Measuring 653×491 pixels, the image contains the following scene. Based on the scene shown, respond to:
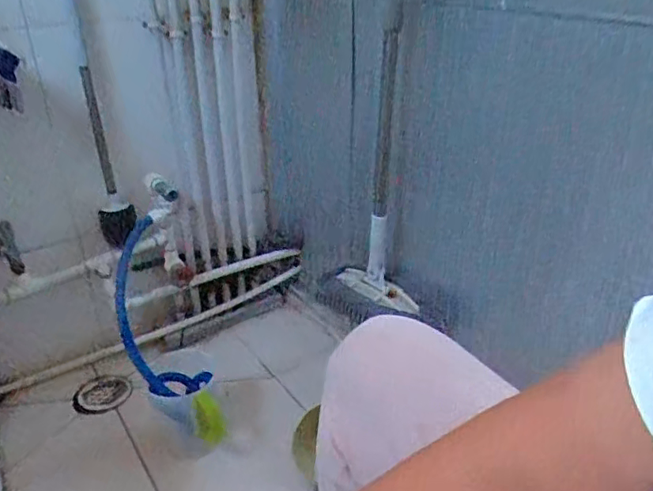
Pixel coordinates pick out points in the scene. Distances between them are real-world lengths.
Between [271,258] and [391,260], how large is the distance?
38.7 centimetres

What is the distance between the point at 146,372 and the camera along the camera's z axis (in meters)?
0.943

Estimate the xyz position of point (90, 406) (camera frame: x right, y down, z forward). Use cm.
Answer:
(-44.6, 30.4, 108.3)

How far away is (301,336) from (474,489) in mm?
960

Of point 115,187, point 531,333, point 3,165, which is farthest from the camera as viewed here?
point 115,187

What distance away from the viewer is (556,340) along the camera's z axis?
818mm

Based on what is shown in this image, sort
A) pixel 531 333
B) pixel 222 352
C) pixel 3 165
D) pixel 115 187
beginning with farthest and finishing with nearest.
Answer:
pixel 222 352, pixel 115 187, pixel 3 165, pixel 531 333

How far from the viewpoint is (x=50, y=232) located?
38.94 inches

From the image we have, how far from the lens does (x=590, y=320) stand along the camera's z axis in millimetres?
799

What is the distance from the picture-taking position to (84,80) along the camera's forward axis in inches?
36.76

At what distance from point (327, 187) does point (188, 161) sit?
0.262 m

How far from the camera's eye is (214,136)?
1035 millimetres

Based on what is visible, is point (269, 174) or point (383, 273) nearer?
point (383, 273)

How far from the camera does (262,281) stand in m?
1.218

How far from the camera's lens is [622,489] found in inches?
11.75

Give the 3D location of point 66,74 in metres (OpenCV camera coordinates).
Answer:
(-0.419, -0.276, 0.924)

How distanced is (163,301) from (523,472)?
921 millimetres

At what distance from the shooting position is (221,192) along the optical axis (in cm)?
109.4

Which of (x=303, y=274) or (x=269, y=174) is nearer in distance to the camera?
(x=269, y=174)

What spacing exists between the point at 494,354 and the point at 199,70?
0.657 metres

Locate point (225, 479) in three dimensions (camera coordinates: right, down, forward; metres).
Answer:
(-0.170, 0.394, 0.964)

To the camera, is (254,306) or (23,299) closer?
(23,299)

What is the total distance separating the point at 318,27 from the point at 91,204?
0.517 metres
